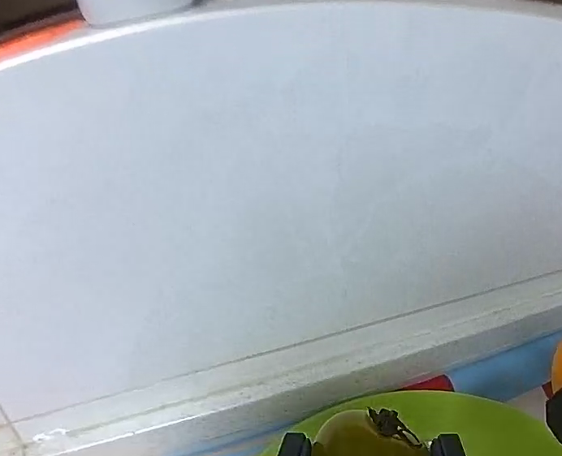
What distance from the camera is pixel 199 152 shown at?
0.719ft

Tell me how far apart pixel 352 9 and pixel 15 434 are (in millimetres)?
287

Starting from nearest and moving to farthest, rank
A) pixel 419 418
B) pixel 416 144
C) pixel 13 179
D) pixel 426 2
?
1. pixel 13 179
2. pixel 426 2
3. pixel 416 144
4. pixel 419 418

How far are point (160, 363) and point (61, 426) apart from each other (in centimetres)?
7.6

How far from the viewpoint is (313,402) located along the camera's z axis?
281 mm

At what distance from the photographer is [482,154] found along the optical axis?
260 mm

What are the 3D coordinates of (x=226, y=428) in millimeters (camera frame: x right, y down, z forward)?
(-34, 114, 271)

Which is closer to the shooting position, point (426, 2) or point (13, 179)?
point (13, 179)

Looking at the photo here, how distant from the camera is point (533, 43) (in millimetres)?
235

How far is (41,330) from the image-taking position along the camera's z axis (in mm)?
231

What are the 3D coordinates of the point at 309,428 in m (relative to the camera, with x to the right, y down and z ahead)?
(0.014, 0.114, 0.269)

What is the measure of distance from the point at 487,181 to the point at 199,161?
0.161 meters

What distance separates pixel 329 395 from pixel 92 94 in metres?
0.210

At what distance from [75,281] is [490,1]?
0.871 ft

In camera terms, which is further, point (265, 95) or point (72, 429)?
point (72, 429)

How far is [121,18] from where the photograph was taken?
0.196 m

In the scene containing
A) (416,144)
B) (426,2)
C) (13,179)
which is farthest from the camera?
(416,144)

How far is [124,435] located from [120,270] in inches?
3.87

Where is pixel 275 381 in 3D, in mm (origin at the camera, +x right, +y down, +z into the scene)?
(-4, 88, 279)

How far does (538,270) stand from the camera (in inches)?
12.38

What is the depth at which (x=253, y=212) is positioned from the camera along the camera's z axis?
0.239 meters

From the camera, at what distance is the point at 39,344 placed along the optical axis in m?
0.233
